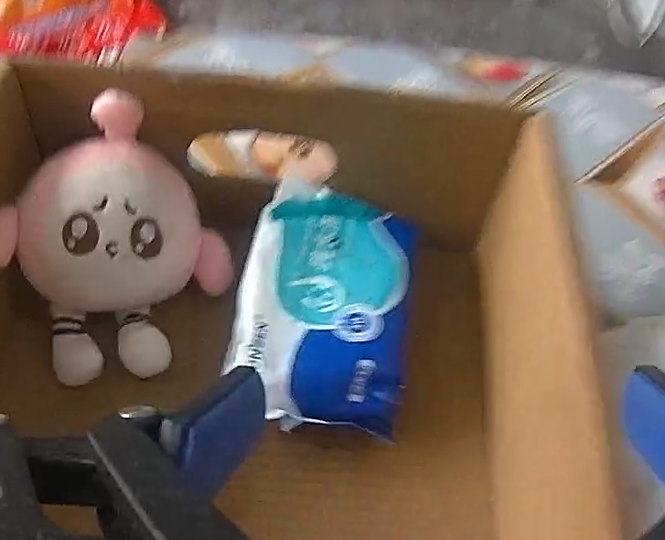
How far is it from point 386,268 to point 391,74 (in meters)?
0.23

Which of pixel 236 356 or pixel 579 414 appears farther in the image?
pixel 236 356

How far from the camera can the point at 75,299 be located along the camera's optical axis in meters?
0.31

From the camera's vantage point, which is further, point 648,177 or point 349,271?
point 648,177

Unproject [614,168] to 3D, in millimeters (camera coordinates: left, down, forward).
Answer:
(-204, -73, 466)

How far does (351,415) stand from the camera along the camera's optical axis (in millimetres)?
299

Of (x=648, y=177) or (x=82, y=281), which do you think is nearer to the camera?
(x=82, y=281)

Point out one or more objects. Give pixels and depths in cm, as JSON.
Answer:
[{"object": "pink plush", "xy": [110, 248], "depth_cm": 30.4}, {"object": "cardboard box", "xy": [535, 289], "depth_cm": 28.9}]

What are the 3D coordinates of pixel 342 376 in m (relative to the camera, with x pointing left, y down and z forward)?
(-0.004, 0.047, 0.300)

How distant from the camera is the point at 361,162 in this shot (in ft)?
1.17

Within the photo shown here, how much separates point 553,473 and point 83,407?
0.22 metres

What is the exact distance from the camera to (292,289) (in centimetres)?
31.5

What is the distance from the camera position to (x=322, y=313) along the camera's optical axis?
31.2cm

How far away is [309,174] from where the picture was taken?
353mm

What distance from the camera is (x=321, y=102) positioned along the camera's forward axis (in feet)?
1.10

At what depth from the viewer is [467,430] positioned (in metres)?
0.33

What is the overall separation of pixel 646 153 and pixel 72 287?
1.354ft

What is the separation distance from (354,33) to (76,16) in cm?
56.2
